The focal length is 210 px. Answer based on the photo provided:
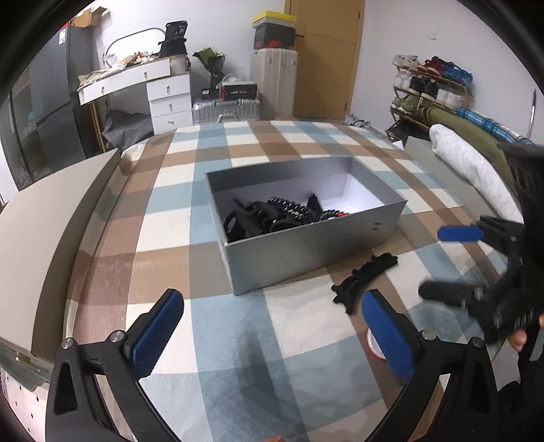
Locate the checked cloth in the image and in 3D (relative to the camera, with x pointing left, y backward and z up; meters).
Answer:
(238, 340), at (0.026, -0.144, -0.082)

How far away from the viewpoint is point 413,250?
22.1 cm

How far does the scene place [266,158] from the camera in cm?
35.3

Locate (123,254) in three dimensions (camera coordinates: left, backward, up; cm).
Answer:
(16.3, -18.8, -2.4)

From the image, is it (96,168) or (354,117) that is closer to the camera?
(96,168)

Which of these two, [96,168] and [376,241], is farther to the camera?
[96,168]

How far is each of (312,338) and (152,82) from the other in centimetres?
174.7

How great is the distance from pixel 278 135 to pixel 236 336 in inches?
16.83

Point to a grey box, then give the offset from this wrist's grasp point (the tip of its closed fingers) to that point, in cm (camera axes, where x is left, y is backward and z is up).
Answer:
[306,258], offset (-2.9, -4.2, 1.3)

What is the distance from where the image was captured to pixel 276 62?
3.907 feet

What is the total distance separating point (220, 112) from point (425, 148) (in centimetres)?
125.6

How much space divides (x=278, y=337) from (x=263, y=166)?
0.524ft

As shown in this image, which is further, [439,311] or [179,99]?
[179,99]

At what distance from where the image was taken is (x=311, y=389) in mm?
118

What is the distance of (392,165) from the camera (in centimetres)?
39.9

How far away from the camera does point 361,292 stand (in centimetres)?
17.8

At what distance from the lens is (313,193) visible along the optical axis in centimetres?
25.9

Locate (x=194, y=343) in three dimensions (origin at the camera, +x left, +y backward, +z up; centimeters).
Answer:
(6.0, -13.8, -8.5)

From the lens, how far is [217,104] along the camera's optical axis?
117.8 centimetres
